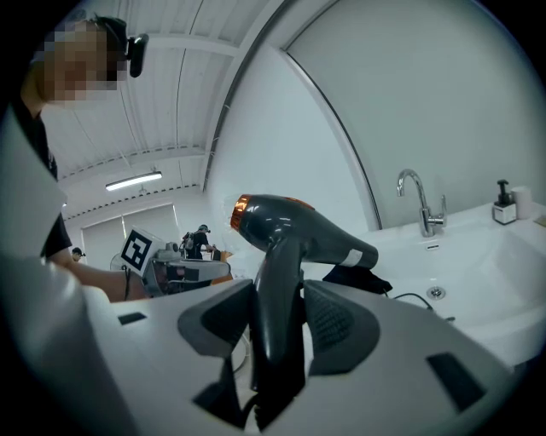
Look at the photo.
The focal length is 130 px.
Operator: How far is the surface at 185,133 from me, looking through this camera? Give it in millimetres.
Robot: 1668
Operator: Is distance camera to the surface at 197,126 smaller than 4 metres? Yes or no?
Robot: Yes
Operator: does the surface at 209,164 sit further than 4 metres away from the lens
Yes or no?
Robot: No
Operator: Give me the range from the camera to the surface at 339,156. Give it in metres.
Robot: 0.575
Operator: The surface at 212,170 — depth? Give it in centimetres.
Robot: 257.3
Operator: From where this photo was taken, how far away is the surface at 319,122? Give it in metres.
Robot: 0.602
